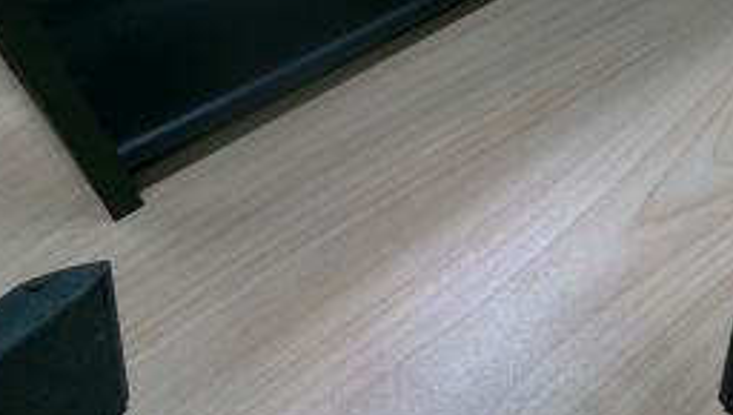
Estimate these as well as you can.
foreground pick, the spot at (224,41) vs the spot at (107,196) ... The spot at (107,196).
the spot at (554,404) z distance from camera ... 13 cm.
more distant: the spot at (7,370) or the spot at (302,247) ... The spot at (302,247).
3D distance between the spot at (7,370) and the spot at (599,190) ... 15 cm.
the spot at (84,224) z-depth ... 19 cm.
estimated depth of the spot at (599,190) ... 17 cm.
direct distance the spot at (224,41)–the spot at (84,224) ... 9 cm.
